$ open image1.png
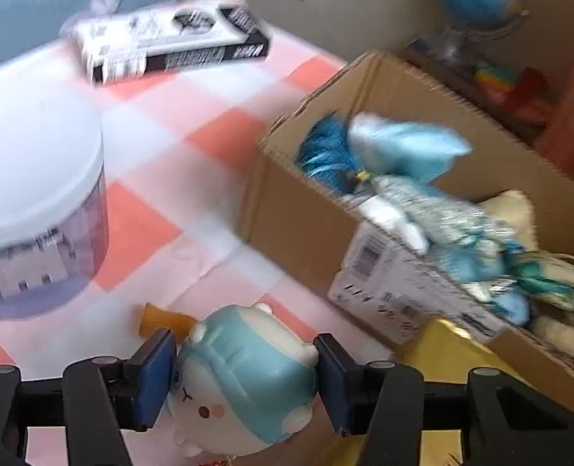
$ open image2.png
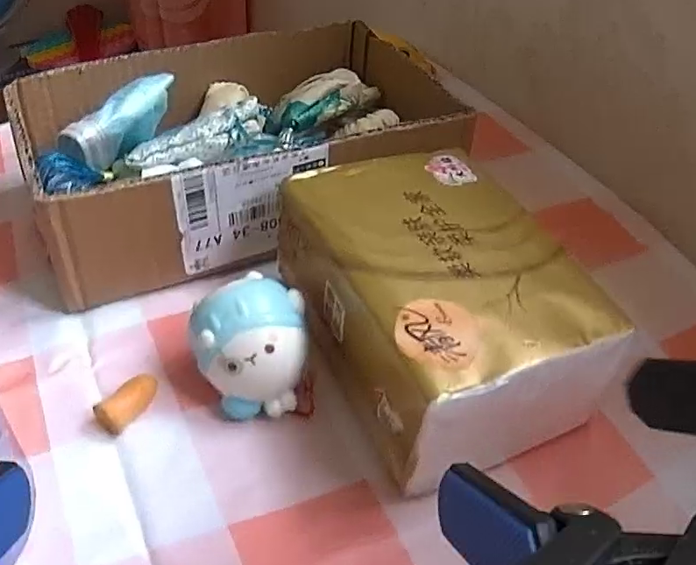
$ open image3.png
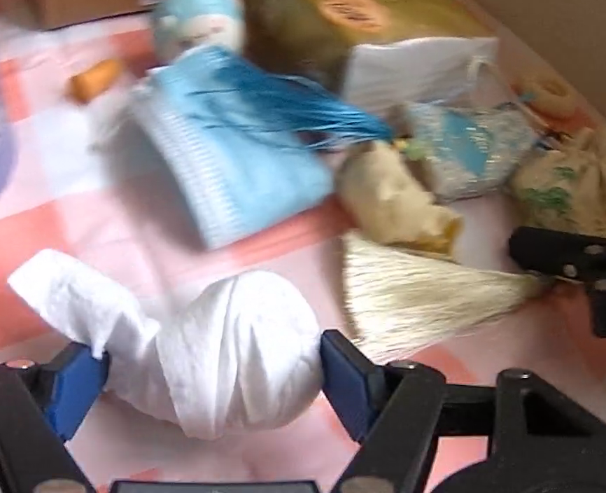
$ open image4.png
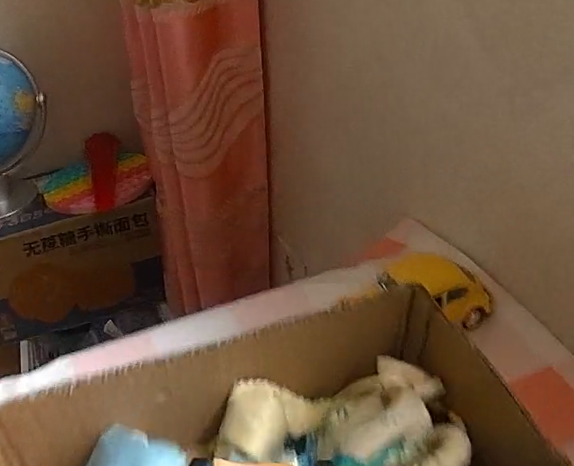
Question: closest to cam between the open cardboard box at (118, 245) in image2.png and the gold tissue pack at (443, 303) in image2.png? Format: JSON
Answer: {"value": "gold tissue pack"}

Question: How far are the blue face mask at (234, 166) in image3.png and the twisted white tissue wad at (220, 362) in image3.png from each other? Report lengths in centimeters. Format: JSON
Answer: {"value_cm": 8.8}

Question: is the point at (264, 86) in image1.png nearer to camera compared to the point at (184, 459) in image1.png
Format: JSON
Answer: {"value": false}

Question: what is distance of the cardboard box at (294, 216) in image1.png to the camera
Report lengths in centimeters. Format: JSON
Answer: {"value_cm": 21.7}

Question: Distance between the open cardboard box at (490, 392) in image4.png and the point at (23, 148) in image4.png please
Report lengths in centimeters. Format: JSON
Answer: {"value_cm": 83.8}

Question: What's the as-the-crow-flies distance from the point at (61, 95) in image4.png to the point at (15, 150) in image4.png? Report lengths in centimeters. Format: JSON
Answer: {"value_cm": 20.3}

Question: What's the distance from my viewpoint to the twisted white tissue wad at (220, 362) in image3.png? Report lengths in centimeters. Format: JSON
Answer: {"value_cm": 12.5}

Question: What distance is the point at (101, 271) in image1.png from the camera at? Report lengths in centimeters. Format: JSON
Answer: {"value_cm": 22.5}

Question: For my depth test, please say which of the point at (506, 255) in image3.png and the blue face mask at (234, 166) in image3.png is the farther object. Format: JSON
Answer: {"value": "point at (506, 255) in image3.png"}

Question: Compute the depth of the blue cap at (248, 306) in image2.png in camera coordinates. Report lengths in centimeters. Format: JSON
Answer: {"value_cm": 24.2}

